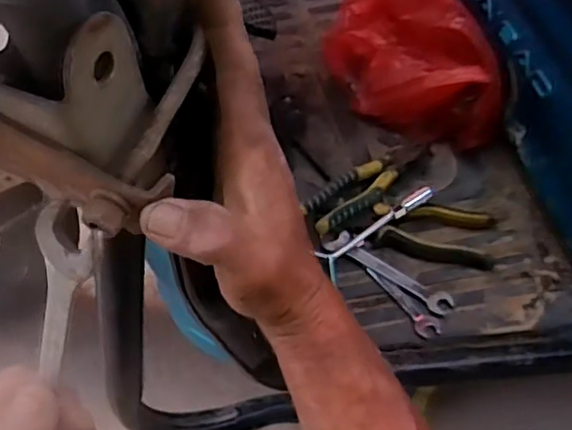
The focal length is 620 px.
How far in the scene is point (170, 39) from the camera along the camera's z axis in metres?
0.293

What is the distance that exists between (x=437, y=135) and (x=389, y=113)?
0.069m

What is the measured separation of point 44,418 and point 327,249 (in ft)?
1.450

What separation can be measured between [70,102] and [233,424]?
0.414 metres

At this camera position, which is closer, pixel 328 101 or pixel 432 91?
pixel 432 91

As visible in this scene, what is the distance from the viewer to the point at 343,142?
821 millimetres

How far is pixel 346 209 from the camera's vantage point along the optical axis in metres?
0.713

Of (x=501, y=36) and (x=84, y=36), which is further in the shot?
(x=501, y=36)

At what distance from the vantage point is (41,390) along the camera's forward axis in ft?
0.956

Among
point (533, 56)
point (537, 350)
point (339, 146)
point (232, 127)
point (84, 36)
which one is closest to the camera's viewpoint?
point (84, 36)

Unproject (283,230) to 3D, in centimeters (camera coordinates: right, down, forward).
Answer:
(-0.2, 0.8, 29.3)

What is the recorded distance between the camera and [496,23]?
30.93 inches

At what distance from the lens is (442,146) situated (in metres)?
0.809

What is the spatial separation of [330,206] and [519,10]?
0.991 feet

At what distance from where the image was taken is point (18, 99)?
0.798 feet

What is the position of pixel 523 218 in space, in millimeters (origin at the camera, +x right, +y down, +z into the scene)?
(274, 6, 756)

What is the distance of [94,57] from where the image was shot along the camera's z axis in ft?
0.778

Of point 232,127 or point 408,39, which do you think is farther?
point 408,39

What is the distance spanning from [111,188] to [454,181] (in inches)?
23.34

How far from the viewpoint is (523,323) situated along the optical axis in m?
0.671

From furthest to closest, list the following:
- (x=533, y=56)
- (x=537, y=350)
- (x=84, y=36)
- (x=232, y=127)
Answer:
(x=533, y=56) → (x=537, y=350) → (x=232, y=127) → (x=84, y=36)

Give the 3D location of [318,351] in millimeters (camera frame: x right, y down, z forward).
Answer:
(16, 71, 322)

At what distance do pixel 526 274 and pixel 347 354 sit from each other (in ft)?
1.480
